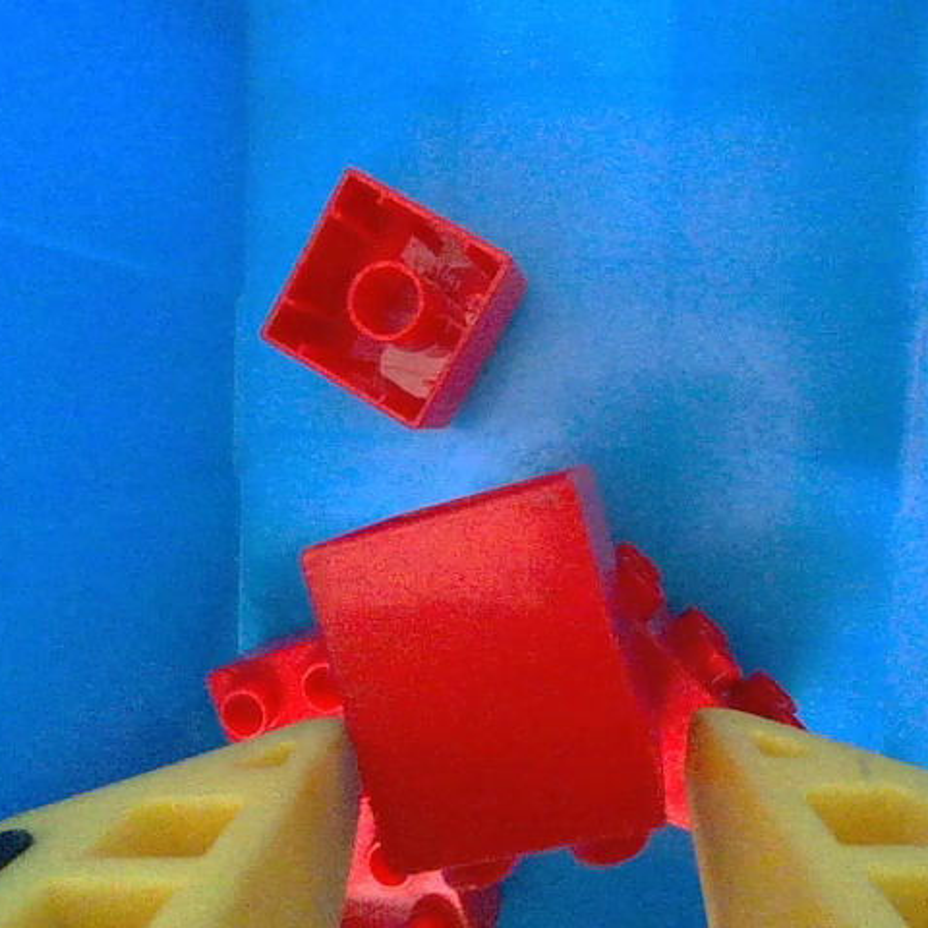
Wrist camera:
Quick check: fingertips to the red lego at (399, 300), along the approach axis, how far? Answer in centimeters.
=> 6.0 centimeters.
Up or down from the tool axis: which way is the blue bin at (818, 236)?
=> Up.
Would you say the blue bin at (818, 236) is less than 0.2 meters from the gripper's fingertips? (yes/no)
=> Yes.
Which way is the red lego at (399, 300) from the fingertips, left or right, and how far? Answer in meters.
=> 0.021 meters left.
